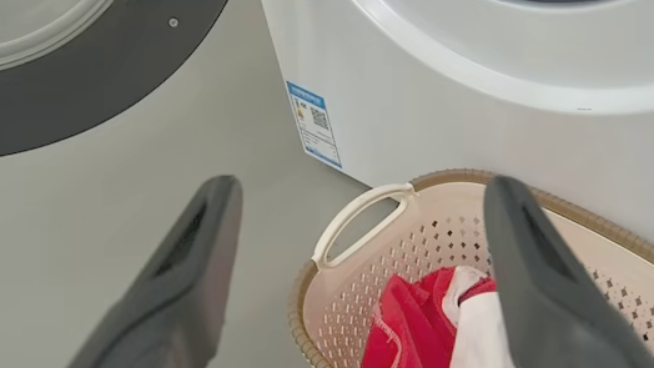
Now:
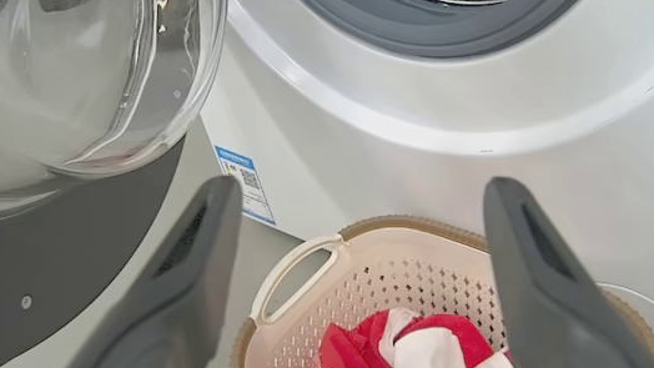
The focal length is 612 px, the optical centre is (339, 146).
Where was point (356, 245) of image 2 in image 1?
[426, 196]
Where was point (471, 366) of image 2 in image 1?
hidden
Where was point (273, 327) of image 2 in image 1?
[335, 271]
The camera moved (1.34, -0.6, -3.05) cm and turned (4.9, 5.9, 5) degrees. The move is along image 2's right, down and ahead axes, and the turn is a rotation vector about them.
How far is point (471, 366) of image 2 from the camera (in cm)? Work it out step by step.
In image 1: hidden, so can't triangulate
Estimated depth ~ 56.0 cm
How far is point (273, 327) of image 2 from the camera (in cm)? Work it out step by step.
In image 1: (335, 271)
Lens distortion: small
Corrected for the turn = (335, 271) rotated by (-4.9, -5.9, -5) degrees = (285, 330)
Parallax in x = 285 - 273 = 12 px
Pixels from centre = 285 - 339 = -54 px
Depth = (focal length * move right - pixels from centre * move ahead) / parallax = (612 * 1.34 - (-54) * (-3.05)) / 12 = (820.08 - 164.7) / 12 = 655.38 / 12 = 54.6 cm
